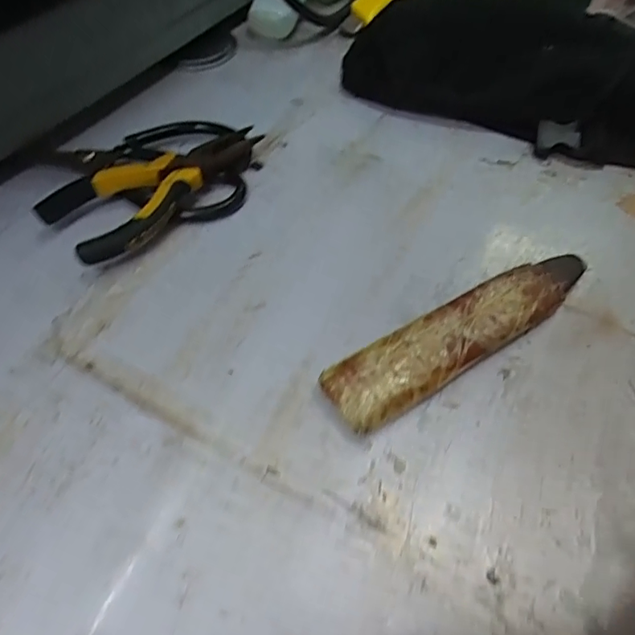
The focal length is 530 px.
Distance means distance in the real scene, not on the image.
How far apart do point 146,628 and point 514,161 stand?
39.7 cm

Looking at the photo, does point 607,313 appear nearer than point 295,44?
Yes

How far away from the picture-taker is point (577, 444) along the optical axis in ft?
0.897

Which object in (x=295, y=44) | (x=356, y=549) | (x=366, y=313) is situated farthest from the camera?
(x=295, y=44)

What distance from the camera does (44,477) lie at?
25.6 centimetres

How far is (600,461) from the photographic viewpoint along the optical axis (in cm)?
26.8

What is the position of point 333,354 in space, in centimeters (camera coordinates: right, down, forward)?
(0.9, 2.1, 30.0)

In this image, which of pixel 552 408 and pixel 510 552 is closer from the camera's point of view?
pixel 510 552

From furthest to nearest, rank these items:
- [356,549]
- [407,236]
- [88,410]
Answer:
[407,236] → [88,410] → [356,549]

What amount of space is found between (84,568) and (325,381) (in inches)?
5.46

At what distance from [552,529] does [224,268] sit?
0.237 meters

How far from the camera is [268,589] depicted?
0.230m

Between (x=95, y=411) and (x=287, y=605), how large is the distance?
137 millimetres

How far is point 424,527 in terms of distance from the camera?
0.809ft

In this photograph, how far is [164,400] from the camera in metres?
0.283

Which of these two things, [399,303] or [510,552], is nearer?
[510,552]

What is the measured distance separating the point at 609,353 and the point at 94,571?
0.966 feet

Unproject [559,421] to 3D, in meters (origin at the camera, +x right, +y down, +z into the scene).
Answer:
(0.129, 0.055, 0.281)

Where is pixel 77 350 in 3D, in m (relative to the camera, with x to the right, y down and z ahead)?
(-0.136, 0.019, 0.299)

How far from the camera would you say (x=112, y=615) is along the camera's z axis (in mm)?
221

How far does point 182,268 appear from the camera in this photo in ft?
1.116

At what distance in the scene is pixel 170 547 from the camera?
23.8 centimetres

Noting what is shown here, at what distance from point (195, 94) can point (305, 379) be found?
0.359 m
